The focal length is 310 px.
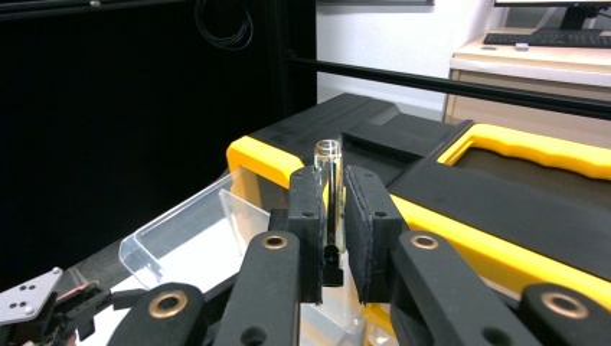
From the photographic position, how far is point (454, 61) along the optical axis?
1253mm

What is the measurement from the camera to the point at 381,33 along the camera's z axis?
140.2cm

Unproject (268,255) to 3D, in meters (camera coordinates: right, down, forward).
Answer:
(-0.007, 0.017, 0.064)

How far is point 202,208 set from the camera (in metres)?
0.23

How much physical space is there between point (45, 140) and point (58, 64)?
25.4 cm

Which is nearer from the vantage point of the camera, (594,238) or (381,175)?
(594,238)

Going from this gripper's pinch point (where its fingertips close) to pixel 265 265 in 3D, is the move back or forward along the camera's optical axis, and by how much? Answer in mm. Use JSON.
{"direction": "back", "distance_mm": 52}

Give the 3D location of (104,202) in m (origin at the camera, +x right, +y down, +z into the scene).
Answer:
(-0.809, 0.121, 1.257)

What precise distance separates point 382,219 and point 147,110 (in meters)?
1.38

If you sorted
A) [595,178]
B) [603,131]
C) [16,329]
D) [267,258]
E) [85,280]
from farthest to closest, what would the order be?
[85,280]
[603,131]
[16,329]
[595,178]
[267,258]

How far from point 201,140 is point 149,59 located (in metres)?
0.42

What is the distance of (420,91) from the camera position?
55.63 inches

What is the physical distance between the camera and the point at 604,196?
0.616 feet

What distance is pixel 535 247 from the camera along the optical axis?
0.452ft

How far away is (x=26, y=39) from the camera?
0.91 meters

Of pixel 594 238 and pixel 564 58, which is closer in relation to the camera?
pixel 594 238

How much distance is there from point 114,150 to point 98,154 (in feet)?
0.19

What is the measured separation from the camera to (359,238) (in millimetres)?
83

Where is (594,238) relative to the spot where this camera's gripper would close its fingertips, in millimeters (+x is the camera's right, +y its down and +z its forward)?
(123, 23, 29)

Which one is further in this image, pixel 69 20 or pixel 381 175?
pixel 69 20

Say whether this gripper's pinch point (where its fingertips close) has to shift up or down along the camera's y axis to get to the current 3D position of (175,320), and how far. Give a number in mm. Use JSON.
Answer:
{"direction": "down", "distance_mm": 18}

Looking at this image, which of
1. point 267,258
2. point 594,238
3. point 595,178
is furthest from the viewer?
point 595,178

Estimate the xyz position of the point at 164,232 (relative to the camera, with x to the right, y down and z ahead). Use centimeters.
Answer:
(-9.5, 4.1, 21.1)

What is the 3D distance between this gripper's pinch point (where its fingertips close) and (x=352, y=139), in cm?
13.9

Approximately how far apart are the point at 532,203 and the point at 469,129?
0.10 metres

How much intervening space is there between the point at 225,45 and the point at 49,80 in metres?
0.68

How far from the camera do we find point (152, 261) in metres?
0.19
